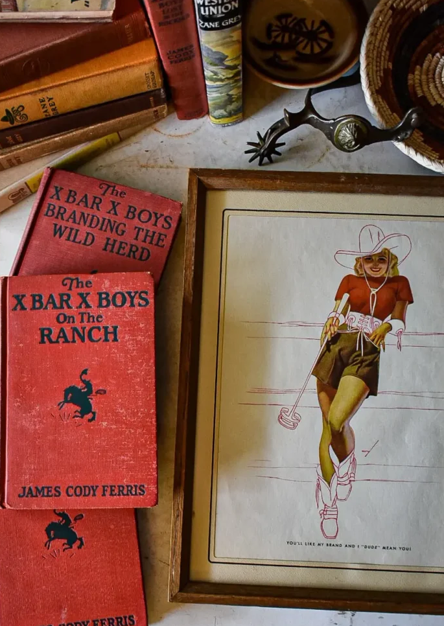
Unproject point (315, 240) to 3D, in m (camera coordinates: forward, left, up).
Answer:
(0.72, -0.12, 0.09)

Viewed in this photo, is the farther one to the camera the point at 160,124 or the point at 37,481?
the point at 160,124

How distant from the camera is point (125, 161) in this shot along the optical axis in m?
0.79

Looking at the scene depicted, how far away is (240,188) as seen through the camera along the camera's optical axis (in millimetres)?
724

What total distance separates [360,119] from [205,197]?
205 millimetres

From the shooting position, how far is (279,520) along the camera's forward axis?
69cm

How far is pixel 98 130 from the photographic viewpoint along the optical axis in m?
0.76

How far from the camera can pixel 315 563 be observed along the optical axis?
2.22ft

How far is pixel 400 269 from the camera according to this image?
2.36 feet

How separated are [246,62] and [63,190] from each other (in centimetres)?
28

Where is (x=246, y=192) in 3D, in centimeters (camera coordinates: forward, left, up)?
(73, -3, 15)

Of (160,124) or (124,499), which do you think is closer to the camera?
(124,499)

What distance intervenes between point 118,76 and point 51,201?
17cm

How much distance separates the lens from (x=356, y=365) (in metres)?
0.70

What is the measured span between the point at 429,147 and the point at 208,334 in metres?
0.36

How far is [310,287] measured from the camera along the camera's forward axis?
2.36 feet

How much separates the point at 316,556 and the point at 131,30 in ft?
2.13

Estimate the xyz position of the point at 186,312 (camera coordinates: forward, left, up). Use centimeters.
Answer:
(70, 4, 0)

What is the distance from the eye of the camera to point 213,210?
2.39 ft

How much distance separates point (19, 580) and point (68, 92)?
1.91 ft
